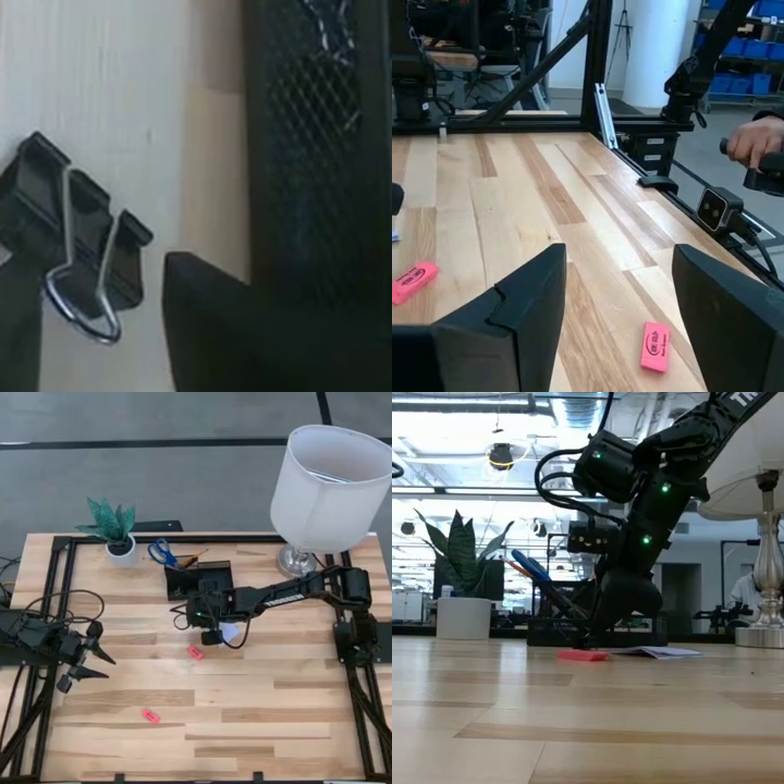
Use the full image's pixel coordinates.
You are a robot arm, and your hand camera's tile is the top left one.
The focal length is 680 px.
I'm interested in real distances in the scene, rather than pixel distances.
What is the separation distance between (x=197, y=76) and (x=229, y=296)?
0.07 m

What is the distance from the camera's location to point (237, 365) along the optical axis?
0.265ft

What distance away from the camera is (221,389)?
86 millimetres

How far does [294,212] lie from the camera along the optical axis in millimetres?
148

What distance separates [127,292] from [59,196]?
0.94 inches

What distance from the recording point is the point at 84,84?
5.43 inches

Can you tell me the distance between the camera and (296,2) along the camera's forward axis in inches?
5.80

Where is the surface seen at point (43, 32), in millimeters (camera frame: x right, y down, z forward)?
(-30, -33, 132)

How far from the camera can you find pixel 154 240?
14.7 cm

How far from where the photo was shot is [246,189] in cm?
16.2

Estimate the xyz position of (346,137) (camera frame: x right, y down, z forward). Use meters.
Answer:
(0.027, -0.011, 0.136)

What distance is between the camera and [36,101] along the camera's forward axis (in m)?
0.13

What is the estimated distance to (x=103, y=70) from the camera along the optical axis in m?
0.14

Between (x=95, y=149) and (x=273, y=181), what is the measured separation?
3.9 centimetres

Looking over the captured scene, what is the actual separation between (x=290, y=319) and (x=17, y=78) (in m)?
0.07

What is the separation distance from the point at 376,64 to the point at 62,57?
0.191 ft

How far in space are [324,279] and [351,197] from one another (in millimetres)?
17

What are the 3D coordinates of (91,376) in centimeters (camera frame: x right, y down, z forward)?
(-2.1, 3.6, 13.8)
